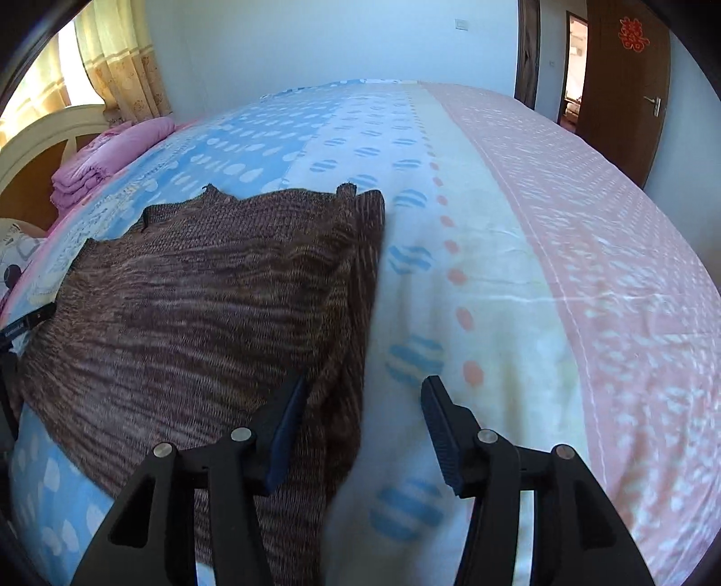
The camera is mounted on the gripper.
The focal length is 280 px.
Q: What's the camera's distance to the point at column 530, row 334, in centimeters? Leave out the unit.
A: 13.2
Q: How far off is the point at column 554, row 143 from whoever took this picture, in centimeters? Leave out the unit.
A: 34.6
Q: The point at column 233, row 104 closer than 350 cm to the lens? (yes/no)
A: Yes.
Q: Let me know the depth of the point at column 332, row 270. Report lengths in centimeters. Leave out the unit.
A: 15.7
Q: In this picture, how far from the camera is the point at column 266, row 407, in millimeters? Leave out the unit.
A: 89
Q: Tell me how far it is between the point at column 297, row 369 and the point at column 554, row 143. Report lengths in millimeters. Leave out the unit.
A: 554
